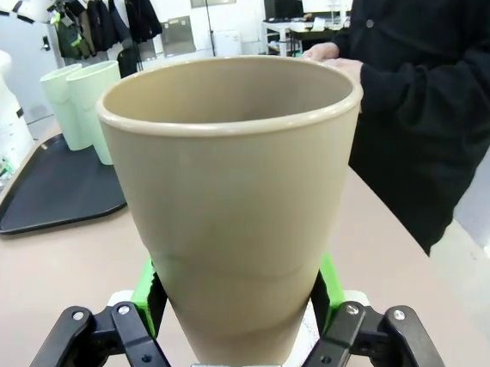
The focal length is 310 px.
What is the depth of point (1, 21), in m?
3.038
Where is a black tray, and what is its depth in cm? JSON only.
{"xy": [63, 186], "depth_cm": 46.3}
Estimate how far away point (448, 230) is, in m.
1.334
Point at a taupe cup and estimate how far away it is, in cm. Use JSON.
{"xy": [229, 148], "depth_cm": 6.2}
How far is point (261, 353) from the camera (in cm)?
12.6
